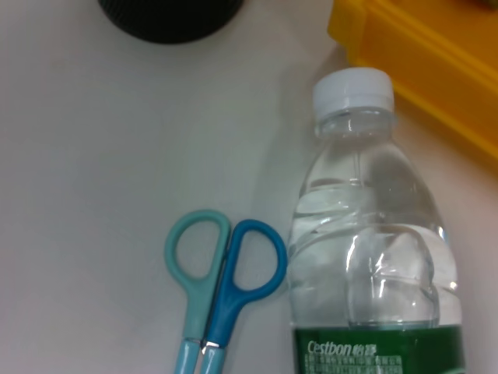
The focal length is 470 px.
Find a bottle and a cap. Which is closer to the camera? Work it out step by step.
Bottle: at (391, 329), depth: about 13.9 cm
Cap: at (355, 87), depth: about 17.5 cm
Comparison: 13.9 < 17.5
Closer: bottle
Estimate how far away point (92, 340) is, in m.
0.20
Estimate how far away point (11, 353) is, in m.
0.19
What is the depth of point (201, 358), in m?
0.19
